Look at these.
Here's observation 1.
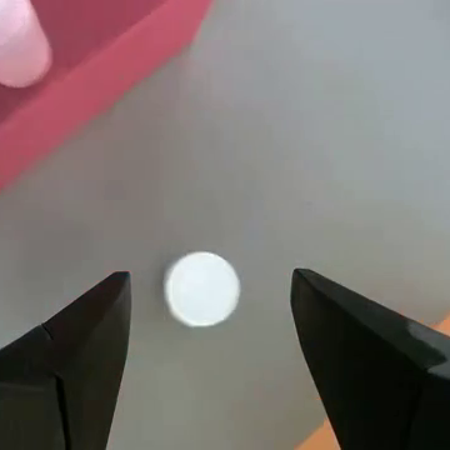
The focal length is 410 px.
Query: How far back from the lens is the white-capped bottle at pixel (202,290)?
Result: 8.0 in
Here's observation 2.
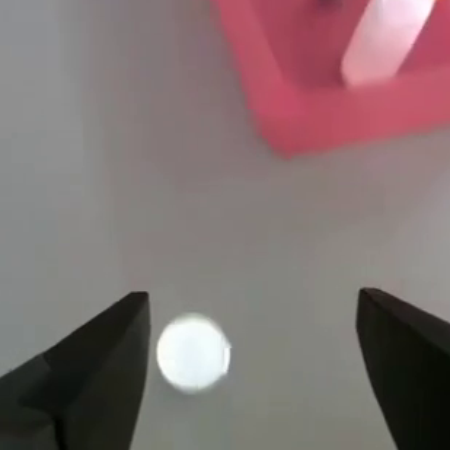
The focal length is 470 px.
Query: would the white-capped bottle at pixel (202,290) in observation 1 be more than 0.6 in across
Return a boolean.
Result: True
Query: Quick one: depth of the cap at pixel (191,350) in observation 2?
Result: 6.7 in
